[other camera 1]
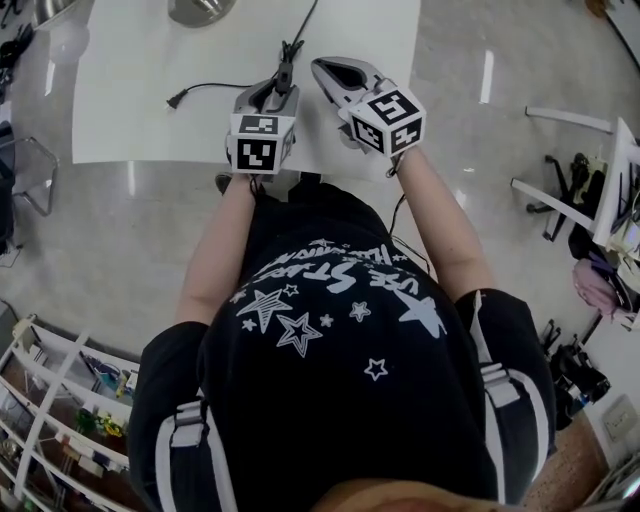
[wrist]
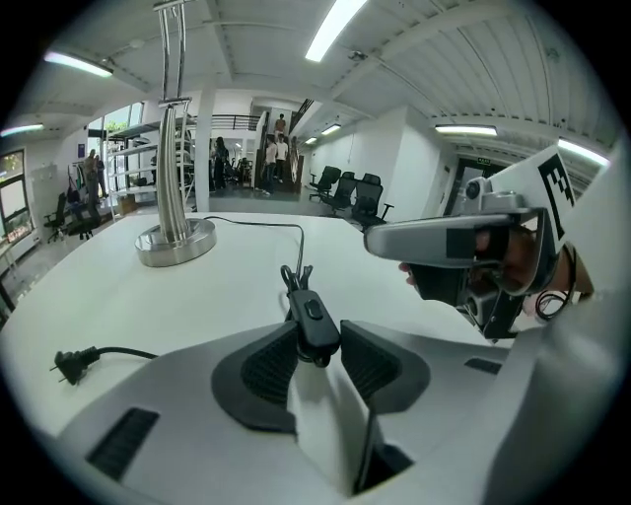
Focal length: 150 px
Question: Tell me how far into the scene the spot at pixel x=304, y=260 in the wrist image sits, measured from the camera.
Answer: around 0.257 meters

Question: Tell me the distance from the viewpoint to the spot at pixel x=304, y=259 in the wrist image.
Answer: around 0.261 meters

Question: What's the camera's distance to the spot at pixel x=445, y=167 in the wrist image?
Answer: around 2.891 meters

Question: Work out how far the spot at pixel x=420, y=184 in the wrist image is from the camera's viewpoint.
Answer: around 2.923 meters

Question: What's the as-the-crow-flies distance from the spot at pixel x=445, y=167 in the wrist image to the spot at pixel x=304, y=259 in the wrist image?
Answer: around 4.837 meters

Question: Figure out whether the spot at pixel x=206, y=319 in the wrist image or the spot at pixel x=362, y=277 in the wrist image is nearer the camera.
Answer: the spot at pixel x=206, y=319 in the wrist image

